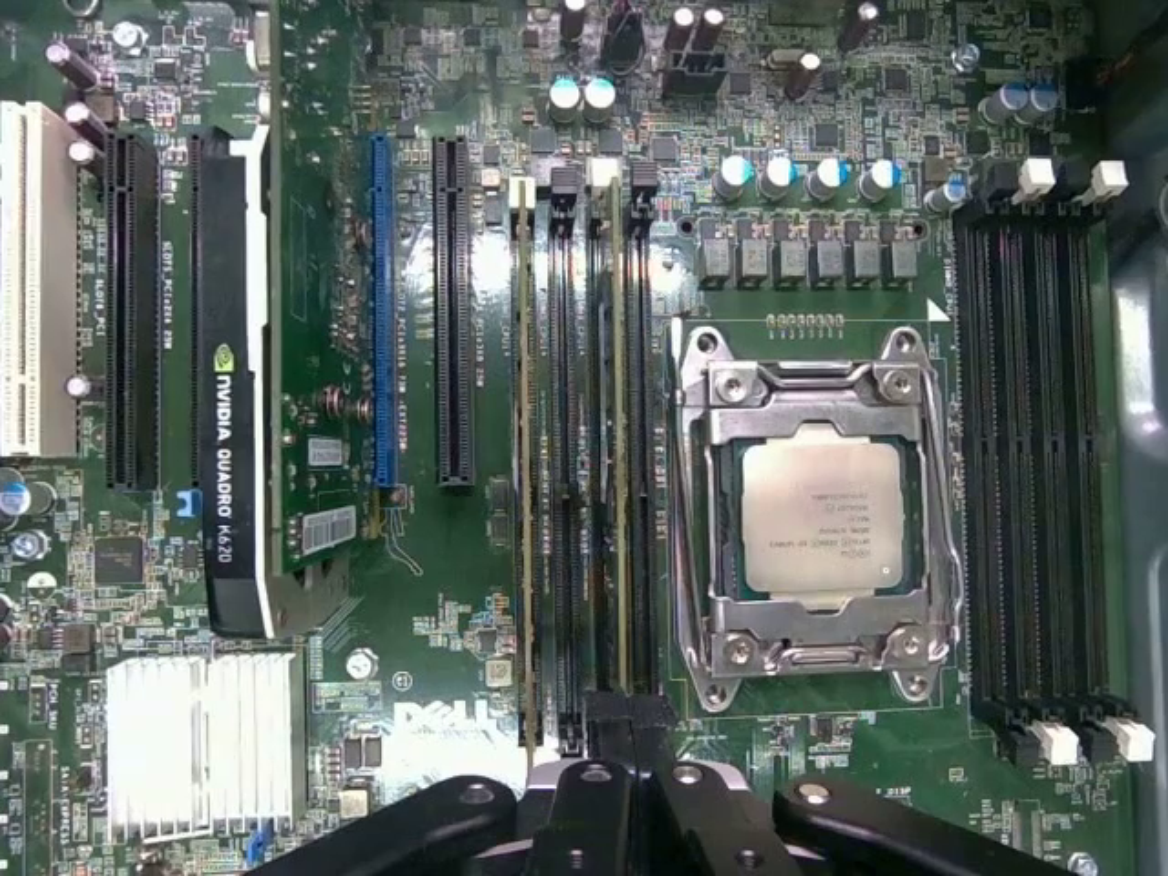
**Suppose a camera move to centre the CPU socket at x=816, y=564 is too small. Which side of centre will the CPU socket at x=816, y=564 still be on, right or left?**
right

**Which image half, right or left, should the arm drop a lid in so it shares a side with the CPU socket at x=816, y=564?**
right

